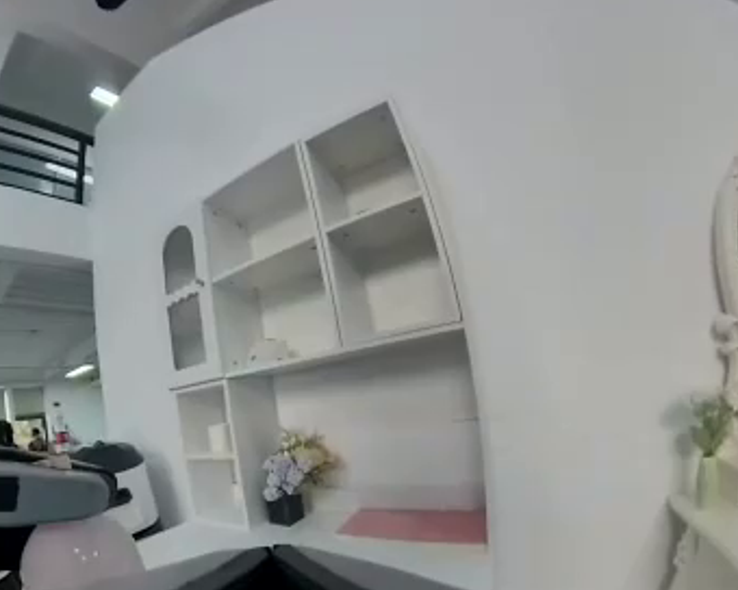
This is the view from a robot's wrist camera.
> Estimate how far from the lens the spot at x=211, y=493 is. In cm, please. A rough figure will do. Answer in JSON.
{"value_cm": 92}
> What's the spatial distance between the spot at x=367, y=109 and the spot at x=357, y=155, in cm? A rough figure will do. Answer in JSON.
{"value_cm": 19}
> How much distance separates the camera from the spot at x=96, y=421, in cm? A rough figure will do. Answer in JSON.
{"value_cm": 361}
